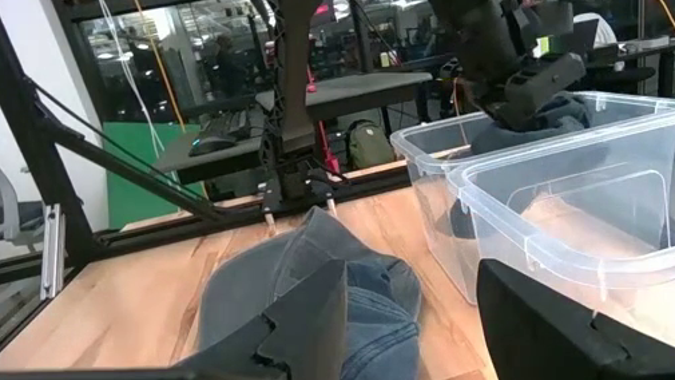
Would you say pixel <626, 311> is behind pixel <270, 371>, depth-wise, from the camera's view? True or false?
True
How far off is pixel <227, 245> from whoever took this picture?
Roughly 702 mm.
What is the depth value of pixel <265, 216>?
That's 765 mm.
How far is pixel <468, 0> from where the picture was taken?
It's about 375 mm away.
